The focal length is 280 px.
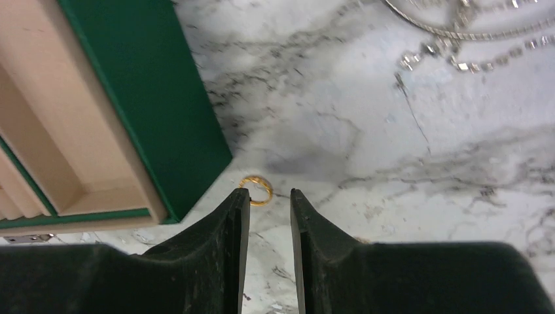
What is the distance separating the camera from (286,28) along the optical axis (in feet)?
0.42

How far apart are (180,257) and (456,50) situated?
12.6 centimetres

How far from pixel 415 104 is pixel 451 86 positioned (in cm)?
1.6

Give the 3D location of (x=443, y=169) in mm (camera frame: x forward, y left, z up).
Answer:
(139, -81, -5)

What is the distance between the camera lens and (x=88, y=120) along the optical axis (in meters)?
0.13

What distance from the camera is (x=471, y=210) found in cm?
14.5

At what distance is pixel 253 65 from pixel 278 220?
3.80 inches

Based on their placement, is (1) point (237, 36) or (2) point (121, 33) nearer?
(2) point (121, 33)

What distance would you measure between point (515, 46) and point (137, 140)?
0.489 ft

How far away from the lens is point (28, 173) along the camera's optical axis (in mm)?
131

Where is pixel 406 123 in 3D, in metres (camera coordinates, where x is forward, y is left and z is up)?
(0.133, -0.060, 0.016)

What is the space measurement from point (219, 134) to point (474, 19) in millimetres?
126

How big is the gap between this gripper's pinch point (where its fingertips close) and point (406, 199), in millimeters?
74

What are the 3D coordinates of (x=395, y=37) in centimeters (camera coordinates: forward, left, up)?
(11.8, -4.9, 5.1)

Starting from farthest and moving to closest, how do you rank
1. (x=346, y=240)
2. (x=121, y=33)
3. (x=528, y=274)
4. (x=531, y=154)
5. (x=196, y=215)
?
1. (x=196, y=215)
2. (x=531, y=154)
3. (x=121, y=33)
4. (x=346, y=240)
5. (x=528, y=274)

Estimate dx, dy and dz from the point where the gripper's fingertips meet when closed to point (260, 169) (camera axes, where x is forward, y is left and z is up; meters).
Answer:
(0.017, 0.005, 0.012)

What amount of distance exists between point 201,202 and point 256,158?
0.06 metres

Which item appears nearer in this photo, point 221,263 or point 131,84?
point 221,263

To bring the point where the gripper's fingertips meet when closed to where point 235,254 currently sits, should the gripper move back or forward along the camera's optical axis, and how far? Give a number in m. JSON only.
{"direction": "back", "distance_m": 0.044}

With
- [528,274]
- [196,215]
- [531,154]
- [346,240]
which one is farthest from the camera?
[196,215]

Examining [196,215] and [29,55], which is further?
[196,215]

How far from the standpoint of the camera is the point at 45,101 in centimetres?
13.0

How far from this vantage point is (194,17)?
0.442 ft

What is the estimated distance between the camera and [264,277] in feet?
0.69

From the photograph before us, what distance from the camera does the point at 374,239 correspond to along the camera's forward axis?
170 millimetres

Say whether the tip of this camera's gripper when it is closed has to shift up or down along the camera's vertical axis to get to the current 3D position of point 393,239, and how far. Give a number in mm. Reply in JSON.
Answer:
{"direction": "down", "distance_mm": 28}

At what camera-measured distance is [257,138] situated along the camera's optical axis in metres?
0.16
